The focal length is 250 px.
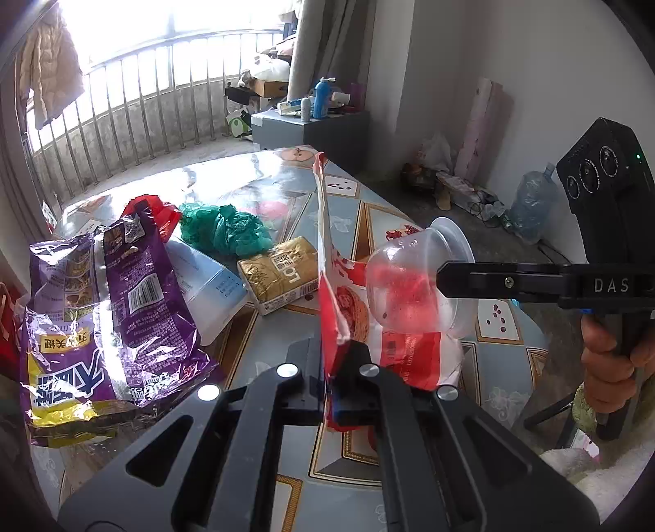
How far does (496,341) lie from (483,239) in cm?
113.8

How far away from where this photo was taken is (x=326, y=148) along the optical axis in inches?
44.21

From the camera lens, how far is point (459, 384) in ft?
0.592

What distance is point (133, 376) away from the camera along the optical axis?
0.122 m

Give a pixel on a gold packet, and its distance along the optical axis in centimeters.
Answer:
[283, 274], 22.1 centimeters

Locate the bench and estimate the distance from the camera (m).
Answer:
(382,228), 0.330 m

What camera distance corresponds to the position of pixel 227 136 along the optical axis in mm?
2017

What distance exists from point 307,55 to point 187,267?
143.3 centimetres

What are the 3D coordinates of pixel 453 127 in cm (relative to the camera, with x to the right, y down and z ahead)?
(89.2, -95.0, 146.5)

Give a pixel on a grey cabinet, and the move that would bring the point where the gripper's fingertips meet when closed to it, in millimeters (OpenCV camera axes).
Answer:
(311, 131), offset (-79, -587, 853)

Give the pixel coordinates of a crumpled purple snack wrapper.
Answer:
[107,310]

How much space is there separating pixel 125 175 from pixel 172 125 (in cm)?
60.5

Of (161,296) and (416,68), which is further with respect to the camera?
(416,68)

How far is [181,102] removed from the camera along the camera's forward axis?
157.3 cm

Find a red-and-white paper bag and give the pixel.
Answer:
[351,310]

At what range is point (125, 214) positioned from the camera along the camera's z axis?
0.204 m

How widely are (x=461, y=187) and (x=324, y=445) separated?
1505mm

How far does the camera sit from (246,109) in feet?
5.498

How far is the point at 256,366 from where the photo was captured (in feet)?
0.619

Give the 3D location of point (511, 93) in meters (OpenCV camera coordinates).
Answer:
(1.155, -1.059, 0.999)

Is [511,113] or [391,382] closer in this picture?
[391,382]

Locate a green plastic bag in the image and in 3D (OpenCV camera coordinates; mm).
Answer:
(225,230), at (-107, -31, 242)

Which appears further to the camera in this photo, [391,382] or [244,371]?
[244,371]
